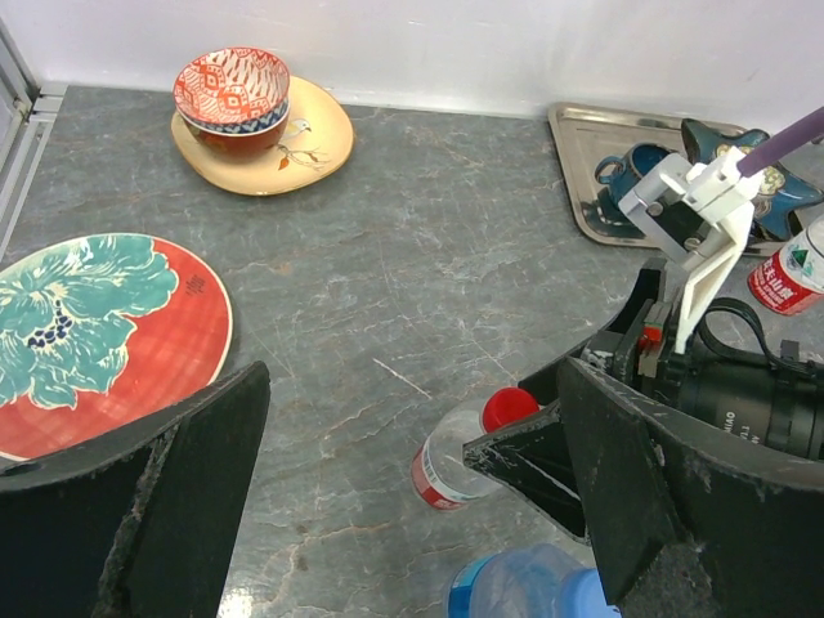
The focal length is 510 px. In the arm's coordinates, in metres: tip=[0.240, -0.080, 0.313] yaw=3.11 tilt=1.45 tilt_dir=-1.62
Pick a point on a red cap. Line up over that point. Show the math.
Red cap: pixel (510, 404)
Where the gripper would land: (352, 534)
Gap right in the picture: about 0.077 m
Gap up in the picture: about 0.045 m
Picture right, in the arm's axes = (cos(yaw), sin(yaw)) = (cos(3.11), sin(3.11)) = (-1.000, 0.032)
Picture up, in the arm's axes = (-sin(yaw), cos(yaw)) = (-0.032, -1.000)
Move = gap right * picture right + gap up * picture up = 0.077 * (-1.000, 0.032) + 0.045 * (-0.032, -1.000) = (-0.078, -0.043) m
New position = tip + move = (0.240, -0.080) + (-0.078, -0.043) = (0.162, -0.123) m
Distance to move = sqrt((-0.078)^2 + (-0.043)^2) = 0.089 m
Already lined up (within 0.02 m)? 0.089 >= 0.02, so no
